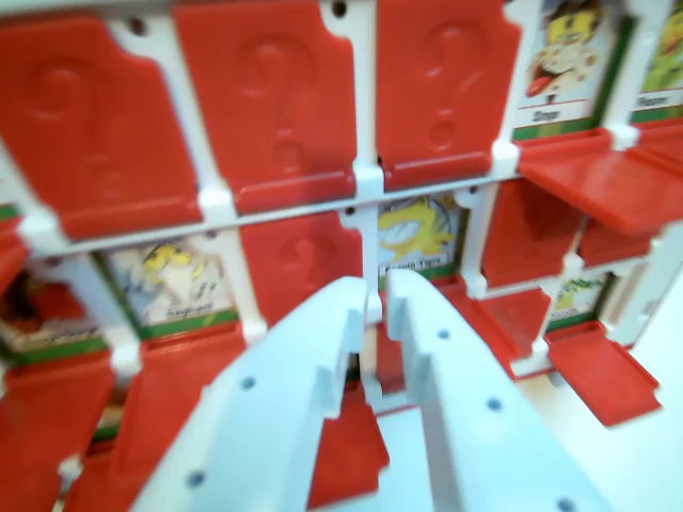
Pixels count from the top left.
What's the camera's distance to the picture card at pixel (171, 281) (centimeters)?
9
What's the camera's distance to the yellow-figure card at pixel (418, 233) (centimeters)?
10
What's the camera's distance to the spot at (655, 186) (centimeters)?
7
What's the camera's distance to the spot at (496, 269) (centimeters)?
10
